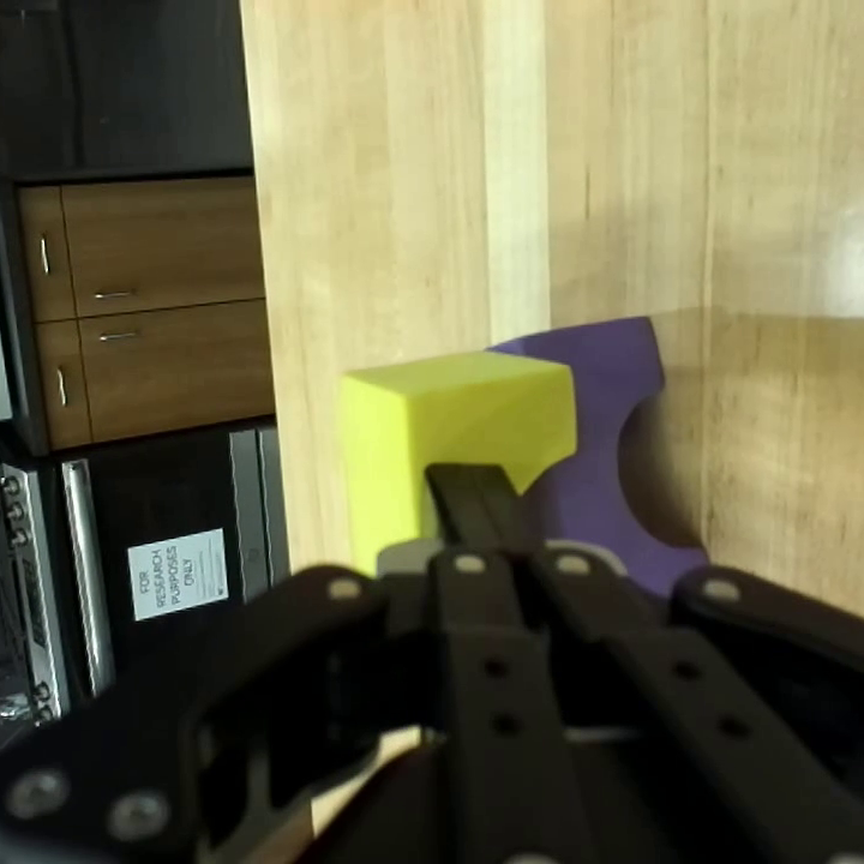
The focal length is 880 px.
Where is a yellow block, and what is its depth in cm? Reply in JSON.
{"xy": [474, 409], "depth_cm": 17.2}
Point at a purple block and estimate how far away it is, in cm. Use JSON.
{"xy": [576, 499], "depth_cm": 19.2}
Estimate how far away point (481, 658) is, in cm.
9.7
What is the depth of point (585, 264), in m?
0.23
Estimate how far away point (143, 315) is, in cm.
242.9
